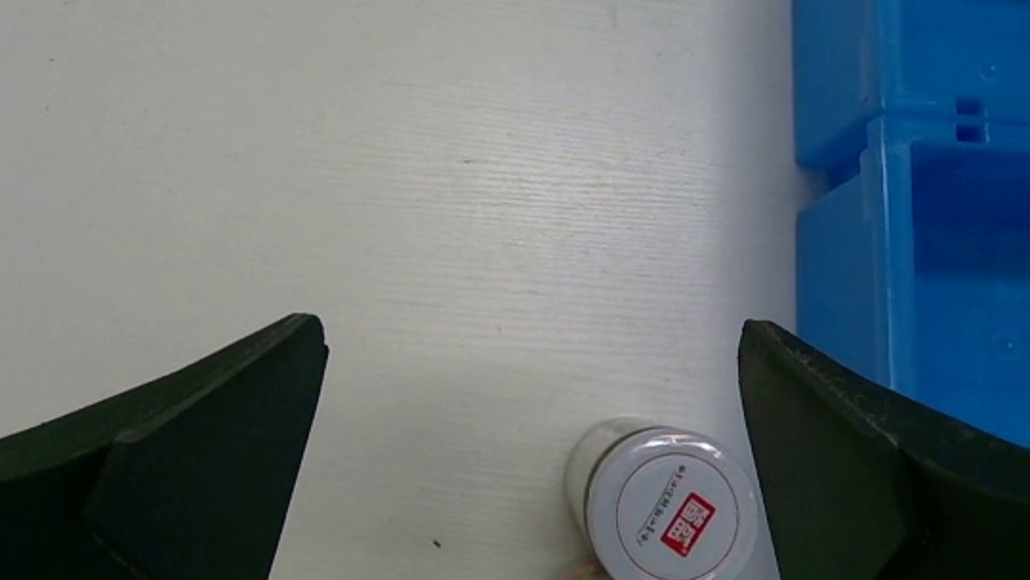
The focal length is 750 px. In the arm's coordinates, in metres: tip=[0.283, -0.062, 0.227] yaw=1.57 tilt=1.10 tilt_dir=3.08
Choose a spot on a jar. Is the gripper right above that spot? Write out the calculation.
Jar: pixel (664, 502)
Spot straight below the gripper: (491, 382)
Offset right in the image ≈ 0.059 m
Offset up in the image ≈ -0.046 m
Image right, in the arm's axes = (cos(yaw), sin(yaw)) = (cos(1.57), sin(1.57)) = (0.001, 1.000)
Image up, in the arm's axes = (-sin(yaw), cos(yaw)) = (-1.000, 0.001)
Move = offset right × image right + offset up × image up = 0.059 × (0.001, 1.000) + (-0.046) × (-1.000, 0.001) = (0.046, 0.059) m
Target = tip + move = (0.283, -0.062) + (0.046, 0.059) = (0.329, -0.003) m
Distance to move = √(0.046² + 0.059²) = 0.075 m
Lined up (within 0.02 m)? 0.075 ≥ 0.02, so no
